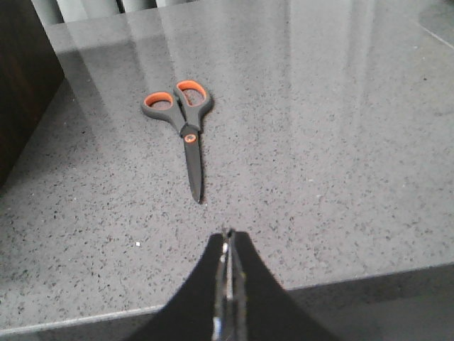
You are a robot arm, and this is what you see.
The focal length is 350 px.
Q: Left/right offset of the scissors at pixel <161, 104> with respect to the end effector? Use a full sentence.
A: The left/right displacement of the scissors at pixel <161, 104> relative to the tool tip is 7.6cm to the left.
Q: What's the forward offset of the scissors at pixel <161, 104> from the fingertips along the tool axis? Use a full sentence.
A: The axial distance from the jaws to the scissors at pixel <161, 104> is 30.9cm.
